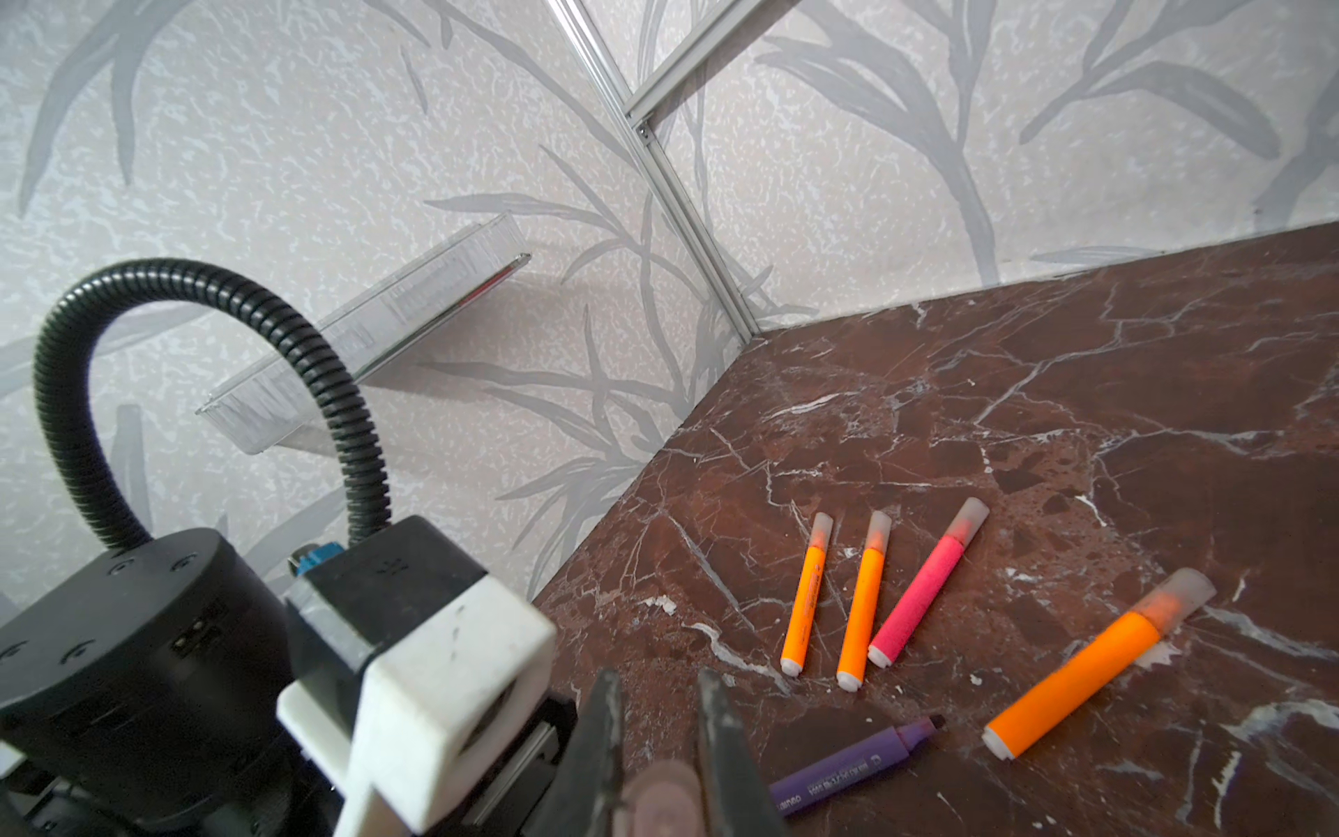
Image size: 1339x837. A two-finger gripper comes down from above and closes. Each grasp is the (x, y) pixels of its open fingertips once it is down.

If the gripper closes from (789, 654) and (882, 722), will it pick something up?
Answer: No

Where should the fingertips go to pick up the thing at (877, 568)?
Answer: [[851, 566], [949, 611]]

